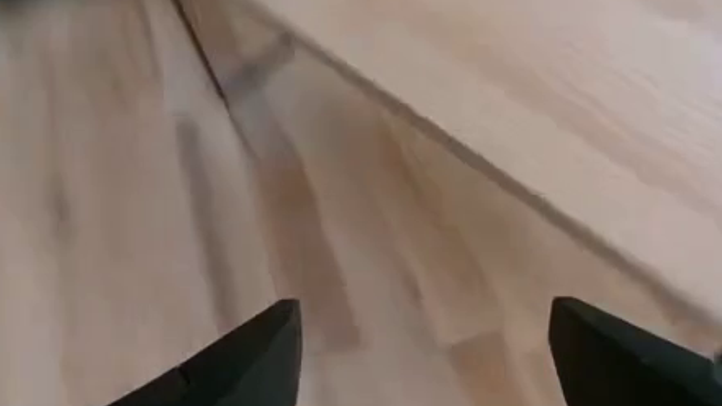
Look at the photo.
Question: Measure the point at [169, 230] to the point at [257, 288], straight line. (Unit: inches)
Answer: approximately 3.3 inches

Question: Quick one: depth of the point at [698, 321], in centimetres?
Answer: approximately 17.8 centimetres

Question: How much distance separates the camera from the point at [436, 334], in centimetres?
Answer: approximately 32.8 centimetres

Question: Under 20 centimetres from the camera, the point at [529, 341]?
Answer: no

